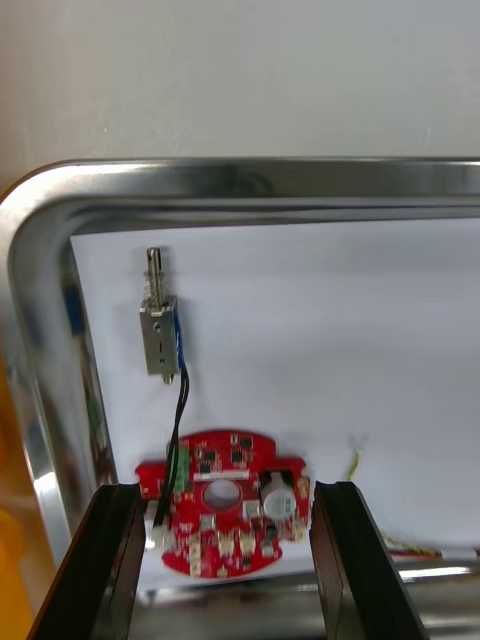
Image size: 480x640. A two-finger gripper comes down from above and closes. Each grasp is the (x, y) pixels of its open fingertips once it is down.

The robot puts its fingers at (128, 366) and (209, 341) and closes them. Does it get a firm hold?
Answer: Yes

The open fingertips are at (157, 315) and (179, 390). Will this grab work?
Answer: No

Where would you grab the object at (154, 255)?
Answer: [[119, 327], [205, 317]]

